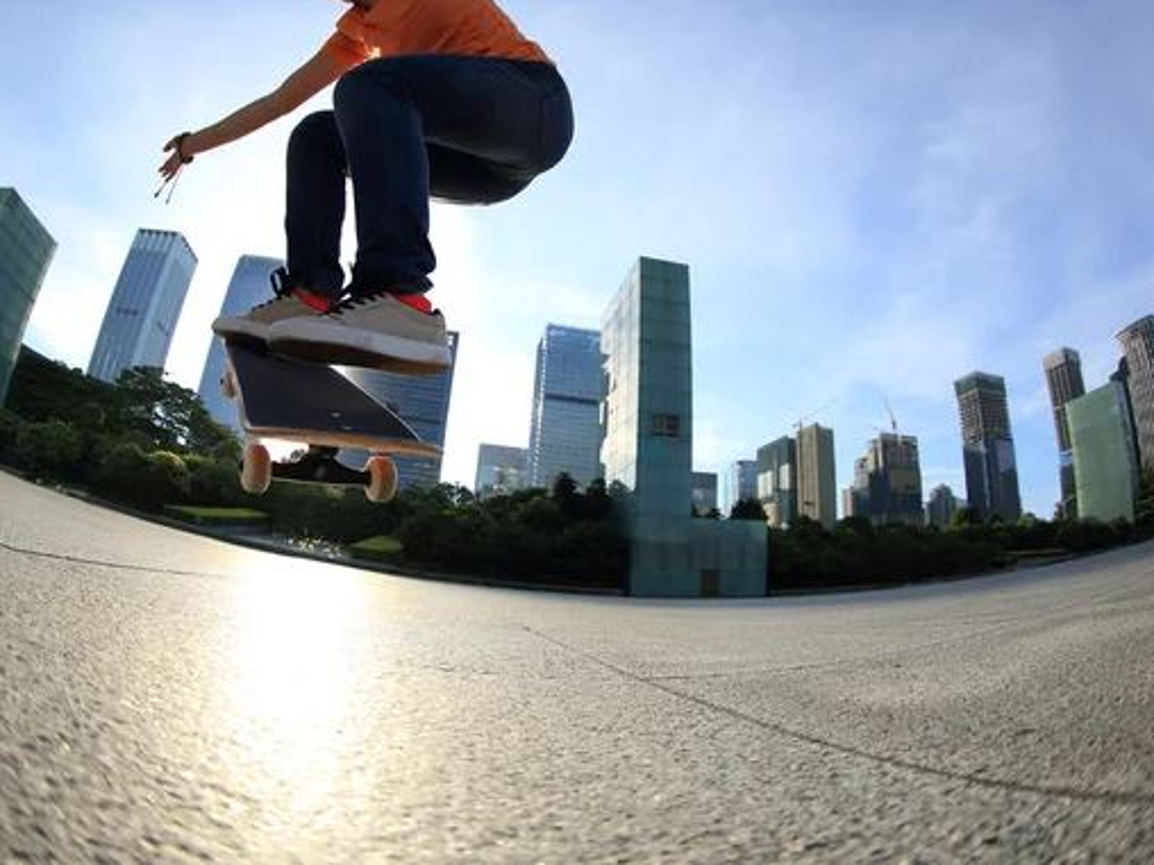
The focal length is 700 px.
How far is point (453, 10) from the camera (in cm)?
115.0
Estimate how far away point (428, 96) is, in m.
1.116
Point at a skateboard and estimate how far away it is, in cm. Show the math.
Pixel: (314, 423)
Edges: (223, 378), (437, 457)
Span in pixels = √((437 − 223)² + (457 − 378)²) = 228 px
Real span ≈ 38.0 cm
Distance = focal length × real span / span in pixels = 700 × 38.0 / 228 = 116.7 cm
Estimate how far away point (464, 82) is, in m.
1.120
